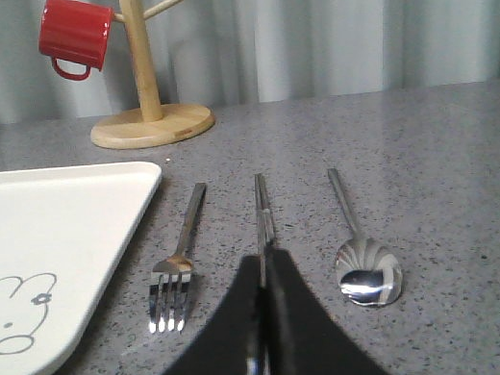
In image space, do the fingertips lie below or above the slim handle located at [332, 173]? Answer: Below
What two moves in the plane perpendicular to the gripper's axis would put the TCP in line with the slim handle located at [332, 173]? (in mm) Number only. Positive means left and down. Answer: [-60, +87]
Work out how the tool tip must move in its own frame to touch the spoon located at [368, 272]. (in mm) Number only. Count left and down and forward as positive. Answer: [-59, +84, +131]
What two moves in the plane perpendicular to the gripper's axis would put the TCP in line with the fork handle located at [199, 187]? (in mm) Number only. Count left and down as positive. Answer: [+56, +98]
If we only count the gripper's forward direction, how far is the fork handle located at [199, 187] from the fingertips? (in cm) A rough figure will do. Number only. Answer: 28
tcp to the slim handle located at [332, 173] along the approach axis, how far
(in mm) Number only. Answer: 286
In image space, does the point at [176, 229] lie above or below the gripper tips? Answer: Above
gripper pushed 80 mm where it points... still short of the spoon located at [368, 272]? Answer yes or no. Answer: Yes
